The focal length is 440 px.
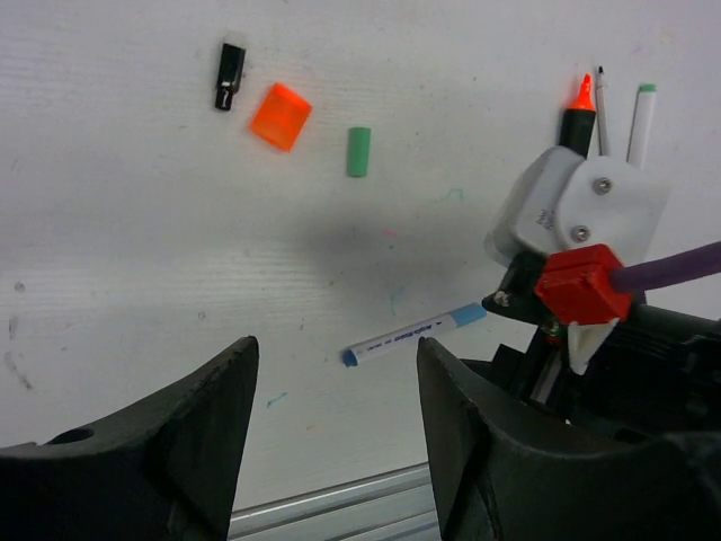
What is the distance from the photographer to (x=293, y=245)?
285 mm

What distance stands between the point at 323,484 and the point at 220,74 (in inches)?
11.44

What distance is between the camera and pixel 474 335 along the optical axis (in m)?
0.367

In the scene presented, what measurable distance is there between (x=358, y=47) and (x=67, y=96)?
165mm

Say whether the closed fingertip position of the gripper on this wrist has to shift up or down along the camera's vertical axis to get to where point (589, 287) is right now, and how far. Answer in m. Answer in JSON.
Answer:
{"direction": "up", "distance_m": 0.021}

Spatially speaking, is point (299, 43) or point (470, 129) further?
point (470, 129)

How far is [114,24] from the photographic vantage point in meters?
0.220

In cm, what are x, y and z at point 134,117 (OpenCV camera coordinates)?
(-12.5, -8.3, 23.3)

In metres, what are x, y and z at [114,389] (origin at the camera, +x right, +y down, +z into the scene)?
(-0.150, 0.069, 0.258)

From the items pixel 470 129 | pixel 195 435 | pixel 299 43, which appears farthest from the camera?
pixel 470 129

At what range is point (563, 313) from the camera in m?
0.128

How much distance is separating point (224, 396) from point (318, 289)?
0.616 ft

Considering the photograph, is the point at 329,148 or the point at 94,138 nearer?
the point at 94,138

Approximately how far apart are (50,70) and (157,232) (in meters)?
0.092

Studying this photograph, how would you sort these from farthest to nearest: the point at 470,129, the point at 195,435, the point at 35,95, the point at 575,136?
the point at 575,136, the point at 470,129, the point at 35,95, the point at 195,435

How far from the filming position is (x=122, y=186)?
0.237 meters

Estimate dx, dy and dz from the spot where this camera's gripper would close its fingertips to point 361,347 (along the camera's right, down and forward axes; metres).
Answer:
(0.003, 0.030, 0.175)

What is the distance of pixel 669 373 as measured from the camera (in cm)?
16.6

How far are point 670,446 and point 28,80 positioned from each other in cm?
28.0

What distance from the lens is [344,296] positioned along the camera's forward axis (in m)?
0.309

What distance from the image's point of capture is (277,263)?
0.929 ft

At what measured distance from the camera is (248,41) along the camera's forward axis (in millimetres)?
247

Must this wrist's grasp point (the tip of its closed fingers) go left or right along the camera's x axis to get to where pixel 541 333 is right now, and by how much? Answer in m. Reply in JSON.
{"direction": "right", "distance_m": 0.079}

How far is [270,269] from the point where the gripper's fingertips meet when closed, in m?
0.147

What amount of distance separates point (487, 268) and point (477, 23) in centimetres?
18.0

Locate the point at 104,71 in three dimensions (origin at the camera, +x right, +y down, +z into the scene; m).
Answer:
(-0.135, -0.104, 0.223)

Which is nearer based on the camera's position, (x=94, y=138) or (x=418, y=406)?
(x=94, y=138)
